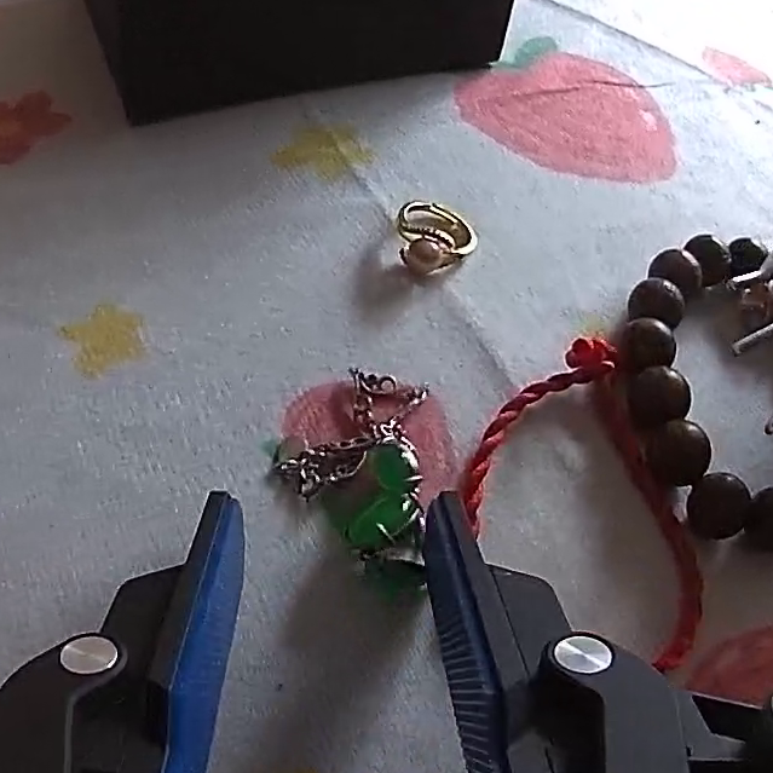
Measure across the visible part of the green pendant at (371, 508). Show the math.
Actual span ≈ 1.9 cm
Edges: (342, 537), (419, 464)
Apparent span = sqrt((419 - 342)^2 + (537 - 464)^2) = 106 px
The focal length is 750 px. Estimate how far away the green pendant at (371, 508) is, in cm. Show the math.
Depth = focal length * actual span / apparent span = 750 * 1.9 / 106 = 13.4 cm
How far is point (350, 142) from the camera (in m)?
0.205
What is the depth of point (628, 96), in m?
0.239
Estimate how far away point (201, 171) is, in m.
0.192
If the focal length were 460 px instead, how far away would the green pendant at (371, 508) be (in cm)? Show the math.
Depth = focal length * actual span / apparent span = 460 * 1.9 / 106 = 8.2 cm
